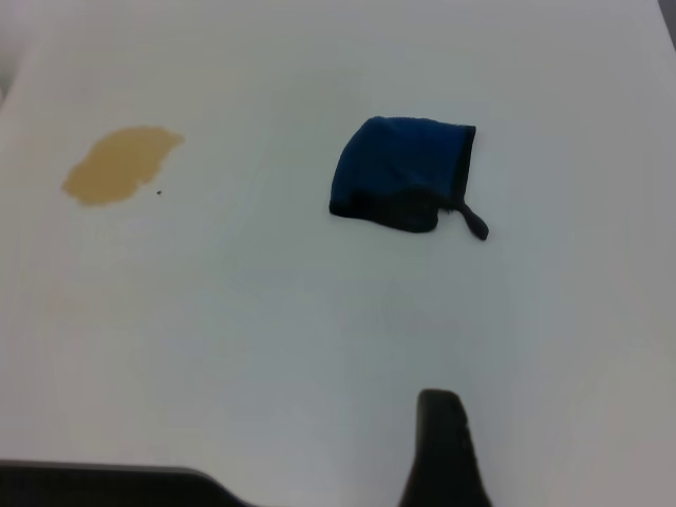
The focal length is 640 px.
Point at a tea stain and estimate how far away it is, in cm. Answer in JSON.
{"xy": [118, 164], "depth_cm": 61.6}
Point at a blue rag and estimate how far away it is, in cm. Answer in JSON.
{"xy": [402, 185], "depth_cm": 59.3}
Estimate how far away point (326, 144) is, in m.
0.629
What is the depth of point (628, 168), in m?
0.611
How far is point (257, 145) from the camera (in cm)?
62.8
